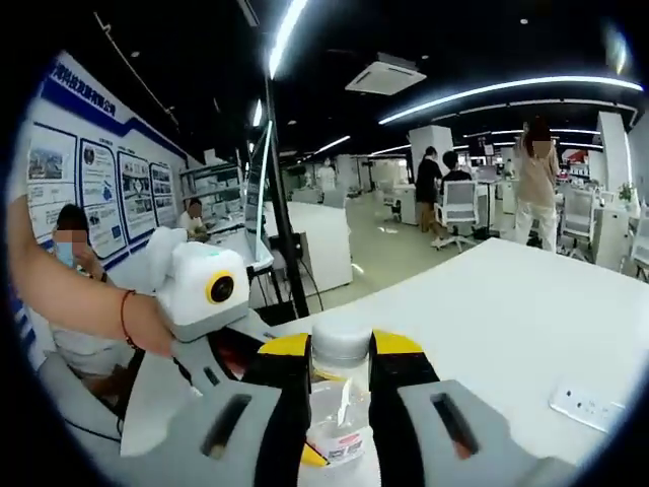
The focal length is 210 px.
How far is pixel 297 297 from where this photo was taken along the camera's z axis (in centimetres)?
56.1

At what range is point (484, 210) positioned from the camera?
111.03 inches

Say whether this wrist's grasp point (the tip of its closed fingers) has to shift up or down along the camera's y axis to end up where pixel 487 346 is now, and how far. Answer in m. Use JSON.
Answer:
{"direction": "down", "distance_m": 0.126}

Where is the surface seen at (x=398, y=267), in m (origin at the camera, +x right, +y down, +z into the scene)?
(0.714, 0.359, 2.384)

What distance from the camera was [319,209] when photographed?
7.128 feet

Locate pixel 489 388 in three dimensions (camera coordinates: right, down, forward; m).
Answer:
(0.208, 0.206, 0.176)

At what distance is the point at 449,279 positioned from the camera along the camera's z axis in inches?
19.40

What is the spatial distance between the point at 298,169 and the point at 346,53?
124.89 inches

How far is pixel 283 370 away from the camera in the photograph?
6.8 cm

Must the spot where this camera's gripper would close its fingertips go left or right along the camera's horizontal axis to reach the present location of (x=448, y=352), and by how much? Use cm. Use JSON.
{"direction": "right", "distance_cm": 16.8}

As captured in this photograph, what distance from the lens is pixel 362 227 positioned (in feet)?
14.122

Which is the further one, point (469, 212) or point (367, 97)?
point (367, 97)

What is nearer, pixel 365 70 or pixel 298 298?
pixel 298 298

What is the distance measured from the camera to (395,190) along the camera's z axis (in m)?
4.189

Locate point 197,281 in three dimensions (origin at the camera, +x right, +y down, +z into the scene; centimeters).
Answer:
(-8.8, 2.9, 11.2)

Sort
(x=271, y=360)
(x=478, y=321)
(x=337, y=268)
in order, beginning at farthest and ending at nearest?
(x=337, y=268), (x=478, y=321), (x=271, y=360)

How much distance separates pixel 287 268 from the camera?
538 millimetres

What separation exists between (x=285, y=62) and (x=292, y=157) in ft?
9.320

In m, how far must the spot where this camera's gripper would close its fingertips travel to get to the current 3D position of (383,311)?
0.317

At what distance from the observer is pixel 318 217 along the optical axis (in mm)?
1828

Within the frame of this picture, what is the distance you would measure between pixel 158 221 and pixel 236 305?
3405 mm

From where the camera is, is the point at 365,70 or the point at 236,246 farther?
the point at 365,70

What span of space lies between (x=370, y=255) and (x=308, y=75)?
9.565 ft

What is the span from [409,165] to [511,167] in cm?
277.6

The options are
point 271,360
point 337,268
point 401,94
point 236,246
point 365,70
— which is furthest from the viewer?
point 401,94

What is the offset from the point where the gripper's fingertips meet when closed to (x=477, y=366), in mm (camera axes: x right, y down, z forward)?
(198, 138, 93)

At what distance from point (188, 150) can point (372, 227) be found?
454.2 centimetres
